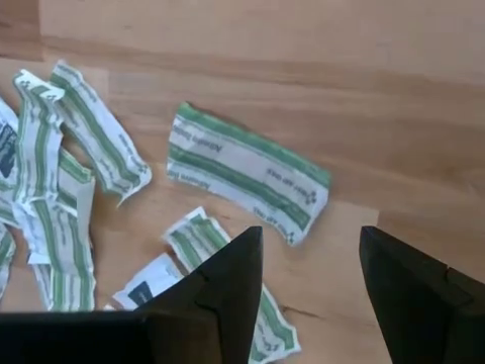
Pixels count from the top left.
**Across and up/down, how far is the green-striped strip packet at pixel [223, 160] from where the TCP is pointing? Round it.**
Left: 4 centimetres and up: 1 centimetre.

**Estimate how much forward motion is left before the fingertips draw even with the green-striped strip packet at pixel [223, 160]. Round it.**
5 centimetres.

